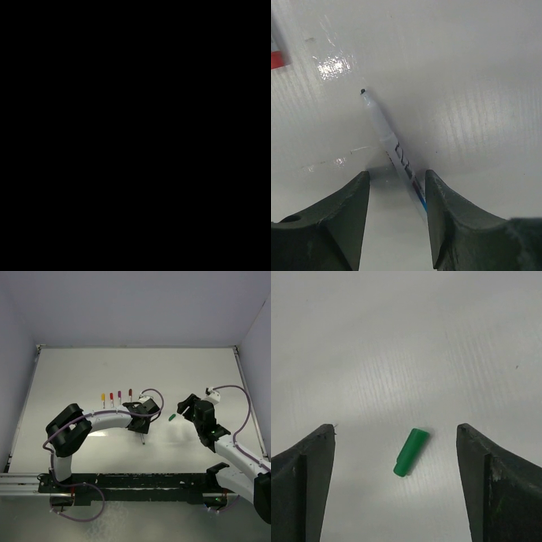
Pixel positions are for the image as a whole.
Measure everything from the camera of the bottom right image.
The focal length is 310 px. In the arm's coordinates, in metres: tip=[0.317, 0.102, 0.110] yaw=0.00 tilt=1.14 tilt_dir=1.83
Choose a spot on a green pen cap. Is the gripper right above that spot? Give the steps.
Green pen cap: at (410, 451)
Going straight down, the gripper lands at: (460, 438)
Error right in the image ≈ -0.039 m
Error up in the image ≈ -0.009 m
Image right, in the arm's axes = (cos(yaw), sin(yaw)) = (cos(0.00), sin(0.00)) = (1.000, 0.000)
Image up, in the arm's axes = (-sin(yaw), cos(yaw)) = (0.000, 1.000)
Move = error right × image right + error up × image up = -0.039 × (1.000, 0.000) + (-0.009) × (0.000, 1.000) = (-0.039, -0.009) m
Goal = tip + move = (0.317, 0.102) + (-0.039, -0.009) = (0.278, 0.093) m
Length of the move = √((-0.039)² + (-0.009)²) = 0.040 m
Lined up (within 0.02 m)? 0.040 ≥ 0.02, so no
